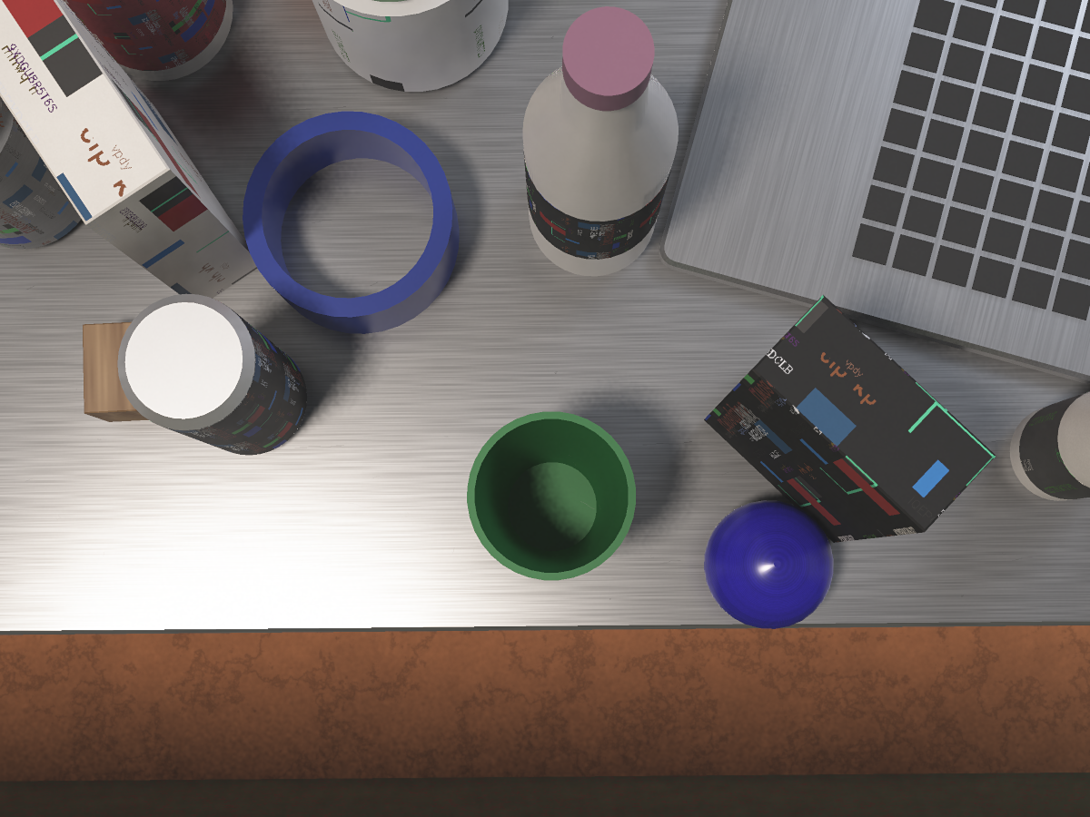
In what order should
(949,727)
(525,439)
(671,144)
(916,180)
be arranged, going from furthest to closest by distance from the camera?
1. (949,727)
2. (916,180)
3. (525,439)
4. (671,144)

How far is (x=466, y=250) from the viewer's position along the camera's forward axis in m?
0.74

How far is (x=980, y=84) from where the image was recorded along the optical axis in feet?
2.40

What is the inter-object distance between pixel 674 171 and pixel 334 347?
0.18 meters

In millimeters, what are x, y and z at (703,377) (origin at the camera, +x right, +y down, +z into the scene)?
(74, -15, 729)

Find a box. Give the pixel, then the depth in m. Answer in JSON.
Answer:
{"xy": [114, 151], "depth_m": 0.561}

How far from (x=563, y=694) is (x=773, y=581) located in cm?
91.5

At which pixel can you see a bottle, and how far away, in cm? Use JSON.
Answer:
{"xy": [599, 146], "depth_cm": 56.1}

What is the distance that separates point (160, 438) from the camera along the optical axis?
0.73 metres

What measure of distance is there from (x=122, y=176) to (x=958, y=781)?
1.16 m

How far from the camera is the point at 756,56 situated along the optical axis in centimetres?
73.3

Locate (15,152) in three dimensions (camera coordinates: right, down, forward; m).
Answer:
(-0.216, -0.104, 0.636)

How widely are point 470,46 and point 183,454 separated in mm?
230

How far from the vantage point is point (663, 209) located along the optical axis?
0.74m

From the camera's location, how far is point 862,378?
0.55 meters

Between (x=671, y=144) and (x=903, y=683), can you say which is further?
(x=903, y=683)

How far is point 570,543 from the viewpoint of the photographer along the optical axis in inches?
28.24

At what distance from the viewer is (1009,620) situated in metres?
0.72

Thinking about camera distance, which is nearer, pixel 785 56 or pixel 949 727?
pixel 785 56
